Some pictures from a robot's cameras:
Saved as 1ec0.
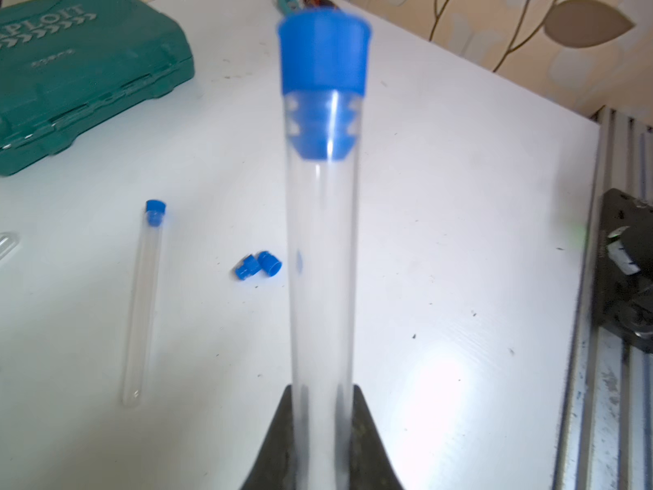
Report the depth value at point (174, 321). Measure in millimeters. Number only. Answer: 220
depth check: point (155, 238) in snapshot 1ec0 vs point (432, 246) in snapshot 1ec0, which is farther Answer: point (432, 246) in snapshot 1ec0
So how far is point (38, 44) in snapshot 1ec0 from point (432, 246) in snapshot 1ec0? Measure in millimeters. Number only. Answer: 444
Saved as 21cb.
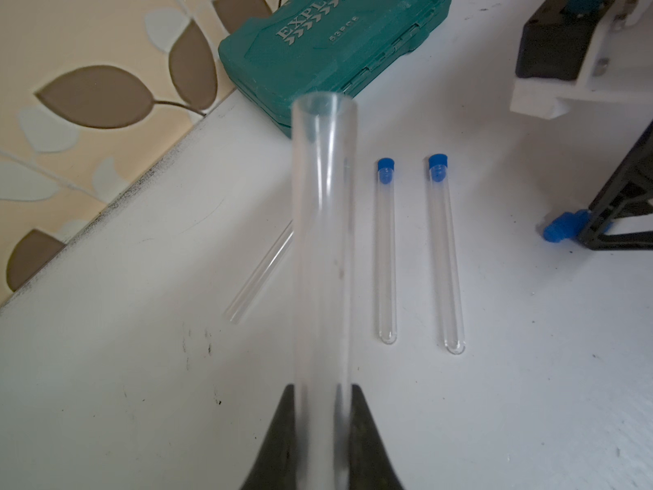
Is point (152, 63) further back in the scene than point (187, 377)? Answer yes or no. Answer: Yes
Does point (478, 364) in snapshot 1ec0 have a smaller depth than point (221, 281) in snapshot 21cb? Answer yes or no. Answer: Yes
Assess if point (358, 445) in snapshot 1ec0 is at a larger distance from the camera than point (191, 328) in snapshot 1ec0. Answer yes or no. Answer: No
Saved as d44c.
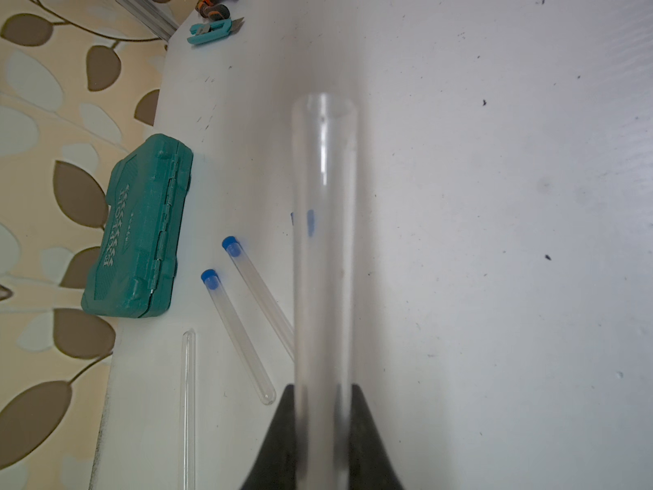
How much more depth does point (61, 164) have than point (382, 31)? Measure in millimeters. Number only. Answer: 212
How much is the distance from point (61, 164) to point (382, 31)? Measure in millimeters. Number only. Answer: 553
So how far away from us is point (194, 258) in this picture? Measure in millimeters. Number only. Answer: 359
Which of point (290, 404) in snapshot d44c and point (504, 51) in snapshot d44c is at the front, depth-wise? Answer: point (290, 404) in snapshot d44c
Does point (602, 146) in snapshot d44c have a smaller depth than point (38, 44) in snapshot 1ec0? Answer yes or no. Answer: Yes
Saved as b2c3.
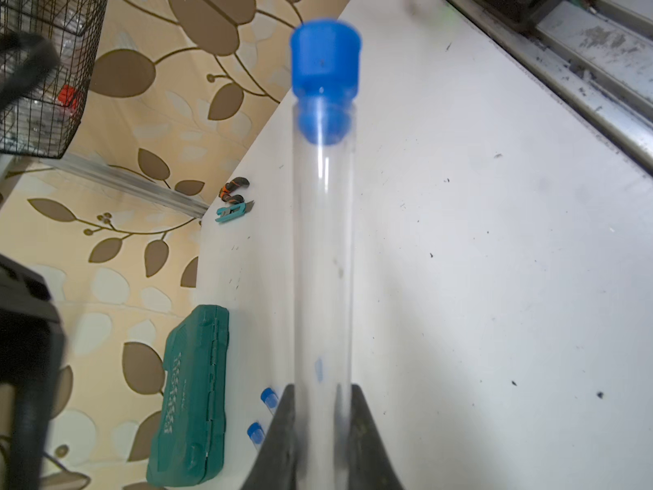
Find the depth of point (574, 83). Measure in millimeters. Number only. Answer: 196
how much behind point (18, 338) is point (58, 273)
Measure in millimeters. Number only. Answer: 432
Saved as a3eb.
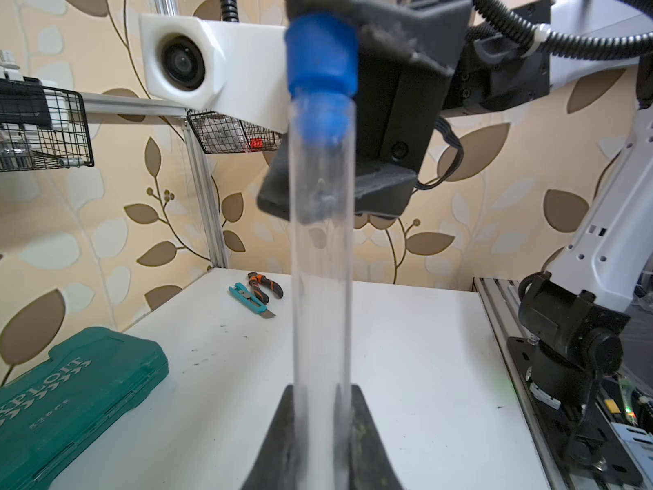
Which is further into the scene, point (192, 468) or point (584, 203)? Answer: point (584, 203)
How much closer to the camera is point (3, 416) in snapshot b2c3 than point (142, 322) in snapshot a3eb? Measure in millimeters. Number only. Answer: 472
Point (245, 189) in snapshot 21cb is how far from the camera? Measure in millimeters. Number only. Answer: 320
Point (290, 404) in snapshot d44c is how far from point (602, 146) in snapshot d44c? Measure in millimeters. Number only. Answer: 192
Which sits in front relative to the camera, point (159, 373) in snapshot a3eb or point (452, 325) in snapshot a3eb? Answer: point (159, 373) in snapshot a3eb
